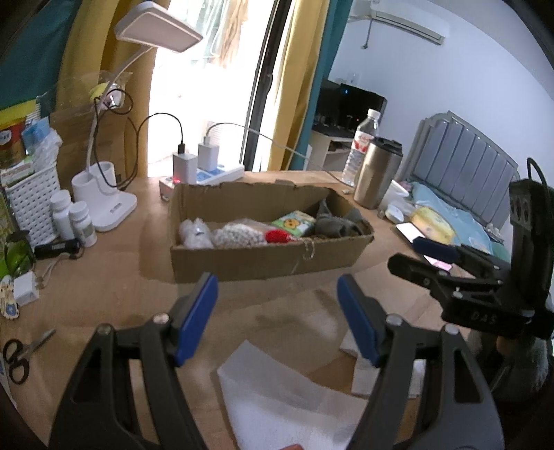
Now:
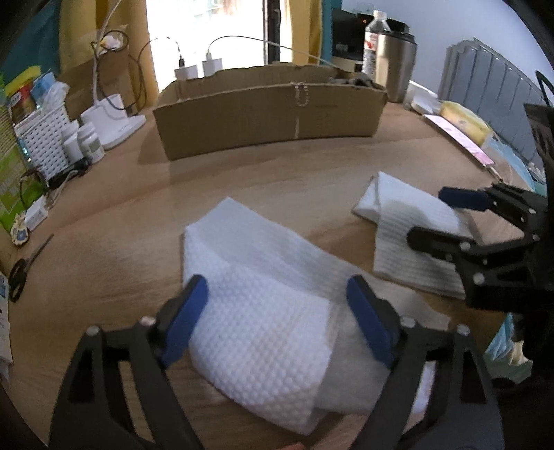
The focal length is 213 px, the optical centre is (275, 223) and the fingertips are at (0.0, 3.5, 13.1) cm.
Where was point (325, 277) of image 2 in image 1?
[320, 401]
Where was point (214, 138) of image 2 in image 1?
[224, 274]
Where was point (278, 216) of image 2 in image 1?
[286, 357]
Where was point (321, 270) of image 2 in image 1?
[316, 397]
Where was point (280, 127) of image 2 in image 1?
[281, 268]
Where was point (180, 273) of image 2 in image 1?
[220, 406]
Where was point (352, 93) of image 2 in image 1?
[347, 243]
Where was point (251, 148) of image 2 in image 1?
[254, 282]
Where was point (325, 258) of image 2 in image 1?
[319, 389]
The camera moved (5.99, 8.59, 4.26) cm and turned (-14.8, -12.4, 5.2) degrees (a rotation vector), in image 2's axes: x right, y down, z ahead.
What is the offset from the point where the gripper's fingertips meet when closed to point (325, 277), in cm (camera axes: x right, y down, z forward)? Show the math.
Match in image 1: (320, 401)
Lens distortion: too large to triangulate
Depth ≈ 12.3 cm
Right of the camera = (x - centre x) · depth / focal length = (325 - 275) · 12.3 / 213 = 2.9 cm
Down from the camera = (y - centre y) · depth / focal length = (277 - 223) · 12.3 / 213 = 3.1 cm
From the fingertips = (right, down, depth) - fingertips = (2.9, 3.1, 12.3) - (0.0, 3.5, 13.1) = (2.9, -0.4, -0.8) cm
Would the fingertips close on that exact spot? maybe
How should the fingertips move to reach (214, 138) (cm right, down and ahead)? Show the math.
Match in image 1: (224, 274)
Lens distortion: too large to triangulate
Depth ≈ 20.1 cm
Right of the camera ≈ -6.3 cm
Down from the camera ≈ -8.8 cm
From the fingertips = (right, down, depth) - fingertips = (-6.3, -8.8, 20.1) - (0.0, 3.5, 13.1) = (-6.3, -12.3, 7.0) cm
Would the fingertips close on that exact spot? no
